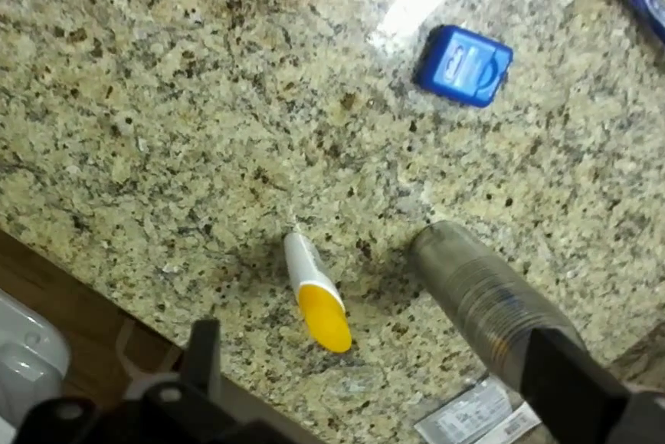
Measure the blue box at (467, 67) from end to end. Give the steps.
Physical span ≈ 5.5 cm
Edge pixels: (425, 52), (501, 80)
Span in pixels = √((501 − 425)² + (80 − 52)²) = 81 px
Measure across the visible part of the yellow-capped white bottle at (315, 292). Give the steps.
Physical span ≈ 2.4 cm
Edge pixels: (297, 300), (334, 285)
Span in pixels = √((334 − 297)² + (300 − 285)²) = 40 px
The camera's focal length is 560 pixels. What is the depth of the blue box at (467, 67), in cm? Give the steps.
Distance = focal length × physical span ÷ span in pixels = 560 × 5.5 ÷ 81 = 38.0 cm
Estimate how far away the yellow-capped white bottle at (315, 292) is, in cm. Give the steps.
Distance = focal length × physical span ÷ span in pixels = 560 × 2.4 ÷ 40 = 33.6 cm
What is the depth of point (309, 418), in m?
0.50
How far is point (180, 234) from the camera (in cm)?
41.0
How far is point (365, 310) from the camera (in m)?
0.45
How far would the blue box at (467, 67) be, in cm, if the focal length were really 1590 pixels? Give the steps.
Distance = focal length × physical span ÷ span in pixels = 1590 × 5.5 ÷ 81 = 108.0 cm
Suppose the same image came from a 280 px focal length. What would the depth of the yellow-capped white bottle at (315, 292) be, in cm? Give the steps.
Distance = focal length × physical span ÷ span in pixels = 280 × 2.4 ÷ 40 = 16.8 cm
